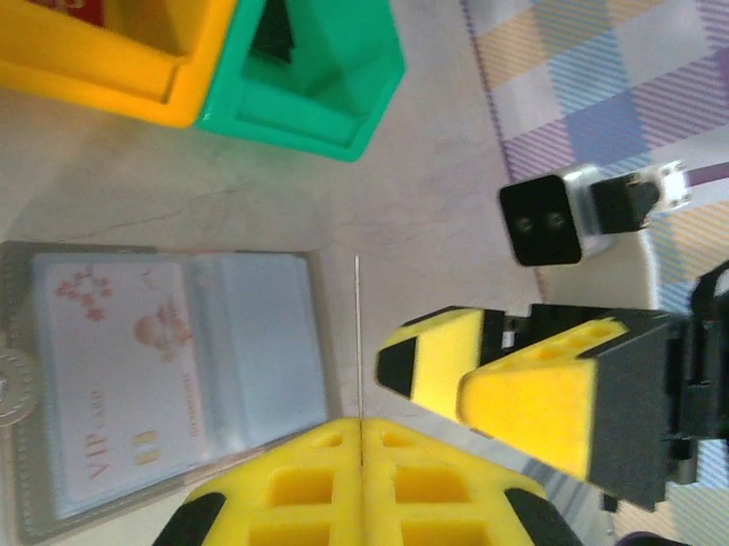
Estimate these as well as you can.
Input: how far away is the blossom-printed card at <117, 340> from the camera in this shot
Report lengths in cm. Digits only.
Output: 17.7
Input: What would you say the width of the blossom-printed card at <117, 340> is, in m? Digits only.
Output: 0.055
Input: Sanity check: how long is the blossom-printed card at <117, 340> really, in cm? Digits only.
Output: 9.2
